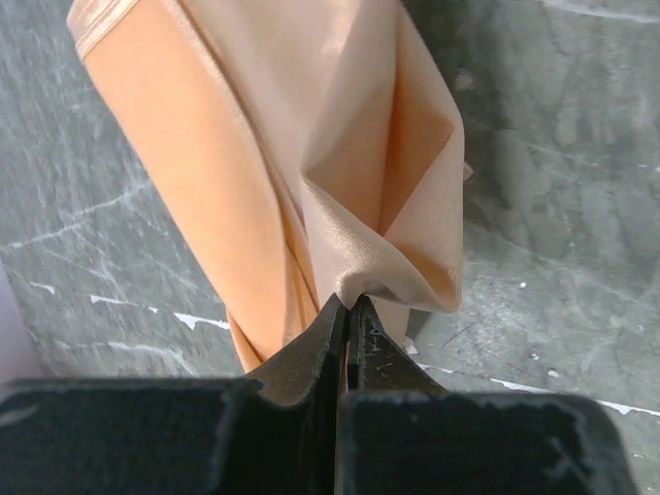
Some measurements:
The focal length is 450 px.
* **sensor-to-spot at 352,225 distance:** 12cm
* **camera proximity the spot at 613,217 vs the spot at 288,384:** the spot at 288,384
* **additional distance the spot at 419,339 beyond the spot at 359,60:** 7cm
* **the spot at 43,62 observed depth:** 31cm
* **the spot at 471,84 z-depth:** 15cm
